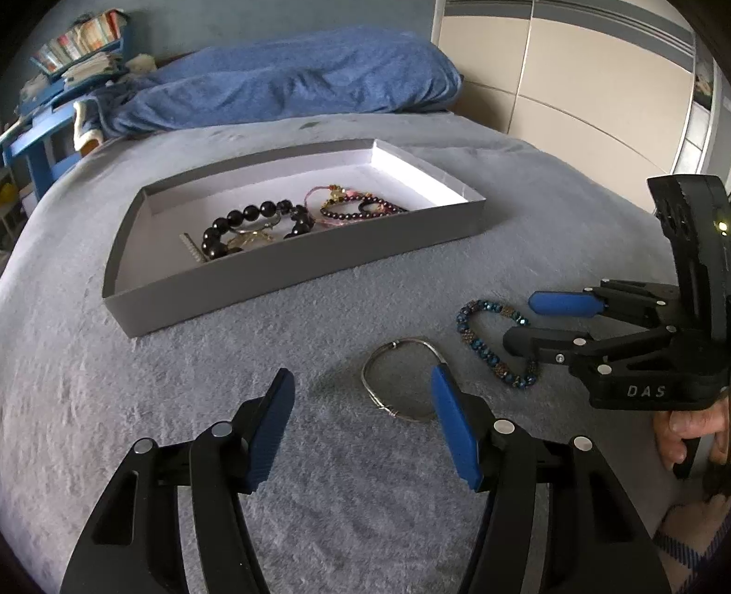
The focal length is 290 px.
Q: Which of the two, the spot at (330, 100) or the shallow grey box near (294, 264), is further from the camera?
A. the spot at (330, 100)
B. the shallow grey box near (294, 264)
A: A
Q: Find how much deeper the spot at (334, 270) is than the spot at (526, 373) in this image.
A. 1.8 in
B. 3.8 in
C. 16.5 in
D. 7.9 in
A: A
Q: More than 2.2 in between the camera and the spot at (507, 379)?
A. No
B. Yes
A: B
Q: Estimate the distance from the camera to the spot at (222, 317).
A. 6.1 in
B. 4.1 in
C. 2.8 in
D. 1.8 in
A: A
Q: How far does the camera sit from the spot at (203, 290)?
A. 2.7 in
B. 5.6 in
C. 1.2 in
A: B
Q: What's the range from the camera to the spot at (250, 352)?
A. 5.6 in
B. 3.0 in
A: A
